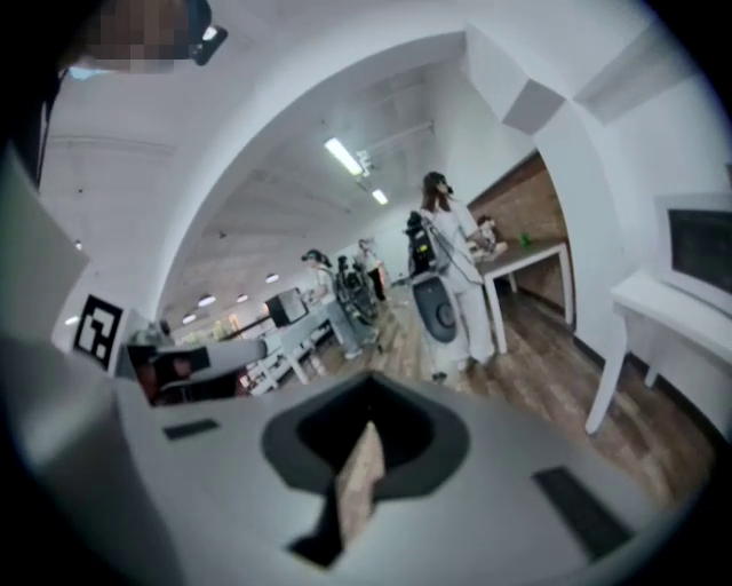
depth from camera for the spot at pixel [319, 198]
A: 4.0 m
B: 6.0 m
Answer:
A
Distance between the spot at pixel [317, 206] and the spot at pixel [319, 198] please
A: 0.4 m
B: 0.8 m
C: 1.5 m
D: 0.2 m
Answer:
A
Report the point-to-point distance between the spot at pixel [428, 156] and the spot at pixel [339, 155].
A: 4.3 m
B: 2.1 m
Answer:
B
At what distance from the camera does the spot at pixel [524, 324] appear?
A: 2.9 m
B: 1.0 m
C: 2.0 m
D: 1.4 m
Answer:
D
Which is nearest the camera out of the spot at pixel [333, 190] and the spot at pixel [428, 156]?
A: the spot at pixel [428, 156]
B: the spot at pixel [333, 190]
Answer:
A
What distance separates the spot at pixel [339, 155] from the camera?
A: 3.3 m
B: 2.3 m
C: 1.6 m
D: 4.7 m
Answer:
B
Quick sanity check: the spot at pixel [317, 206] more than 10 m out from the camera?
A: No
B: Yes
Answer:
A
